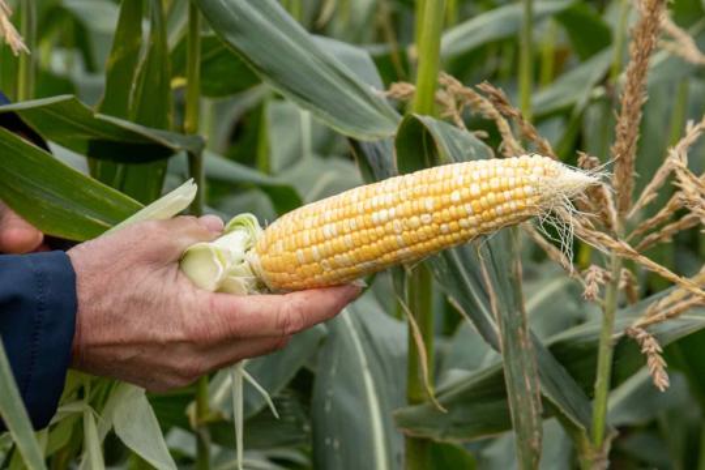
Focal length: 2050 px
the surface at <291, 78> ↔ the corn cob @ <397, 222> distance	24.7 centimeters
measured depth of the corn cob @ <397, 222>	108.4 centimeters
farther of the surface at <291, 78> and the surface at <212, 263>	The surface at <291, 78>
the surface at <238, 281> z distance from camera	113.6 centimeters
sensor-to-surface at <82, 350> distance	110.3 centimeters
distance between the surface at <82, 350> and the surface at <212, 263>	8.7 centimeters
